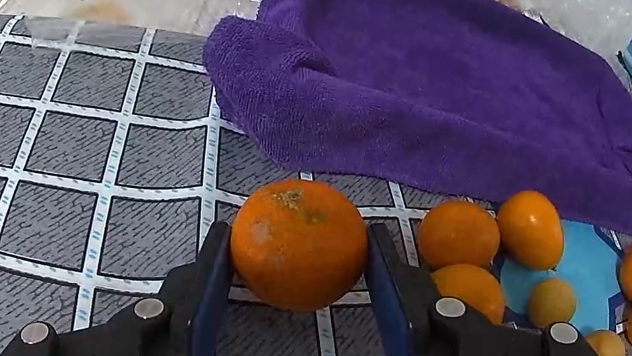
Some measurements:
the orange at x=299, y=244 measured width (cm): 3.8
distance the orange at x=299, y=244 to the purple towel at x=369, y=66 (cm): 15.6
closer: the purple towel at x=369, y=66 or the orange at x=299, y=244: orange
